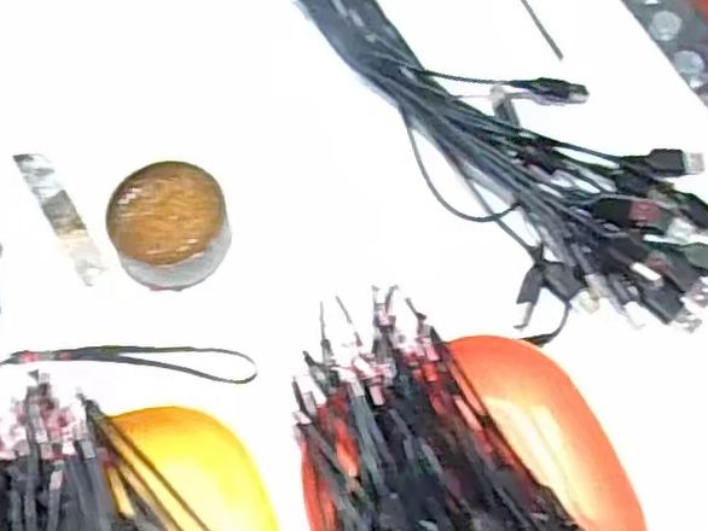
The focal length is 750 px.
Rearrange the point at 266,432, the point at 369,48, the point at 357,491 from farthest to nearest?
the point at 369,48 → the point at 266,432 → the point at 357,491

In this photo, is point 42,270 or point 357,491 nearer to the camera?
point 357,491

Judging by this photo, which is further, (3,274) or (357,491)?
(3,274)

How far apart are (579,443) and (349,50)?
26.8 centimetres

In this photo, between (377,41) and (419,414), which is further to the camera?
(377,41)

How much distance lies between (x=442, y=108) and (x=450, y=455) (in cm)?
20.8

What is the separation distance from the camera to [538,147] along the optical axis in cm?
42.5

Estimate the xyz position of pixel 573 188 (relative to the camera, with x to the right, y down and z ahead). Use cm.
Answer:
(12.1, -4.2, 41.6)

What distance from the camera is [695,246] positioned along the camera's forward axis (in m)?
0.41

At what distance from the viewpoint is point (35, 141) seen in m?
0.44

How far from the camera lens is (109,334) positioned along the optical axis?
0.39 metres

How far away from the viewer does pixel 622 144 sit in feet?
1.44

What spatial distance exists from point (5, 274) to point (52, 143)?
0.274 feet

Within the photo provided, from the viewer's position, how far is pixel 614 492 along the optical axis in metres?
0.33

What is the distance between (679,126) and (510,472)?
23.0 cm

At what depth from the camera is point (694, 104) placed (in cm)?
44.3

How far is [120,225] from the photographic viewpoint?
0.39 m

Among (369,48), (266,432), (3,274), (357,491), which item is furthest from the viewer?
(369,48)

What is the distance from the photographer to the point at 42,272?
15.93 inches

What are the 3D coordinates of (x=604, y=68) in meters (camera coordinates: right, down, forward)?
(0.154, -0.121, 0.462)

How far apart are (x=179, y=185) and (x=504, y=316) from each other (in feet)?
0.61

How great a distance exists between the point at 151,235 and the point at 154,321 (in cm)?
4.5

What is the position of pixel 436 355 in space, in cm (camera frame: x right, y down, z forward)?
(3.8, 4.2, 34.9)
